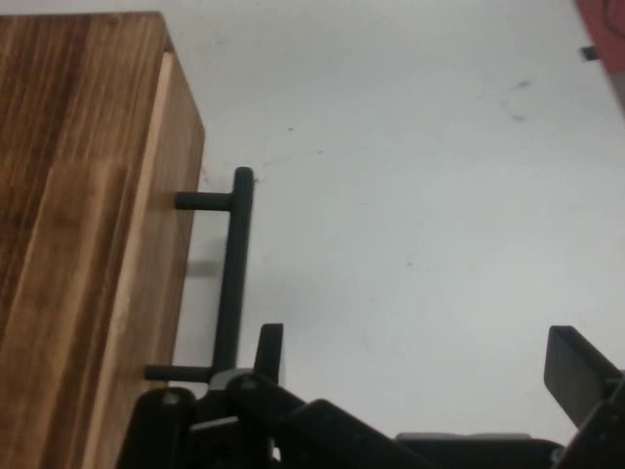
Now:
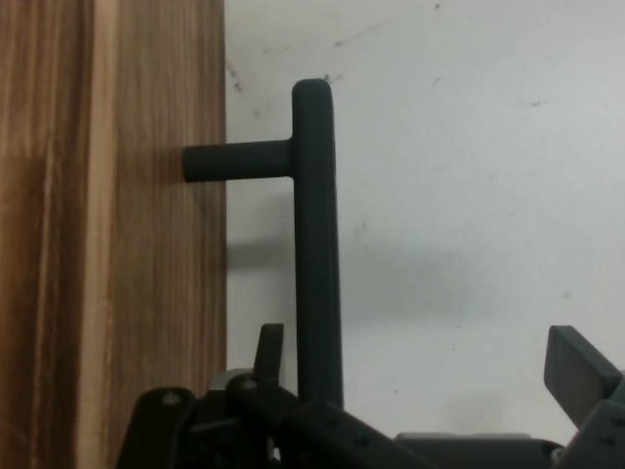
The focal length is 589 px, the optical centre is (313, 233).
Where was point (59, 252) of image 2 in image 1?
[125, 206]
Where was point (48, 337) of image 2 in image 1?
[116, 237]
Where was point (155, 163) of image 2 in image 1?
[164, 191]
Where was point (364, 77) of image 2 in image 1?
[277, 183]
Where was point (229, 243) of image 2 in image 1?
[189, 259]
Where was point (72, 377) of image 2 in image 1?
[122, 256]
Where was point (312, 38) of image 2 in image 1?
[252, 160]
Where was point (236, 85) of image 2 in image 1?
[205, 179]
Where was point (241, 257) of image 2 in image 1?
[194, 268]
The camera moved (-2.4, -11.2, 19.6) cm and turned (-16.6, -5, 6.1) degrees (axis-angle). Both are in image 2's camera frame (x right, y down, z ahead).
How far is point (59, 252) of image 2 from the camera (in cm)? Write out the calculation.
In image 1: (125, 206)
Lens distortion: small
Without the rotation = (125, 206) rotated by (16.6, 5, -6.1) degrees = (161, 49)
Parallax in y = 49 - 252 = -203 px
Pixels from centre = 49 - 233 = -184 px
Depth = (focal length * move down - pixels from centre * move ahead) / parallax = (589 * (-11.2) - (-184) * 19.6) / (-203) = (-6596.8 - (-3606.4)) / (-203) = -2990.4 / (-203) = 14.7 cm
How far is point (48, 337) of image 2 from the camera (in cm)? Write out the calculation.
In image 1: (116, 237)
Lens distortion: small
Without the rotation = (116, 237) rotated by (16.6, 5, -6.1) degrees = (158, 83)
Parallax in y = 83 - 337 = -254 px
Pixels from centre = 83 - 233 = -150 px
Depth = (focal length * move down - pixels from centre * move ahead) / parallax = (589 * (-11.2) - (-150) * 19.6) / (-254) = (-6596.8 - (-2940)) / (-254) = -3656.8 / (-254) = 14.4 cm
